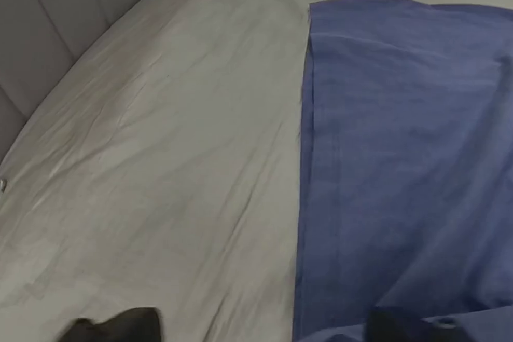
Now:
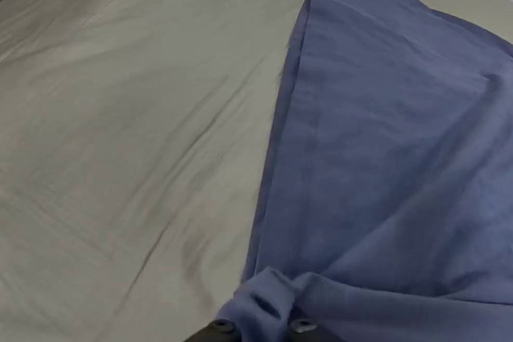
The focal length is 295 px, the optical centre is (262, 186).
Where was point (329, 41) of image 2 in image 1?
[337, 84]
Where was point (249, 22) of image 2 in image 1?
[261, 86]
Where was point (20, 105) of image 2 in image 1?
[86, 212]
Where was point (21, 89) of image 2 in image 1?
[82, 196]
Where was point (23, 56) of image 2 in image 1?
[75, 164]
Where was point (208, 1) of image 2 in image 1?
[221, 73]
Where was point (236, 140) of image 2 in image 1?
[272, 211]
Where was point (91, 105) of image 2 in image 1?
[146, 203]
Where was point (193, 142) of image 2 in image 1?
[236, 222]
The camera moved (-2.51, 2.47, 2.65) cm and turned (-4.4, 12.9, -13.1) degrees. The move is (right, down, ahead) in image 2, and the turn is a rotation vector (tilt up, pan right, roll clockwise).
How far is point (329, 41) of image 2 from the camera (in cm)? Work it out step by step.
In image 1: (337, 84)
Lens distortion: too large to triangulate
Depth by eye ≈ 23.5 cm
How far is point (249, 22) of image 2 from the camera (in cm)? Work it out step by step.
In image 1: (261, 86)
Lens distortion: too large to triangulate
Depth by eye ≈ 23.8 cm
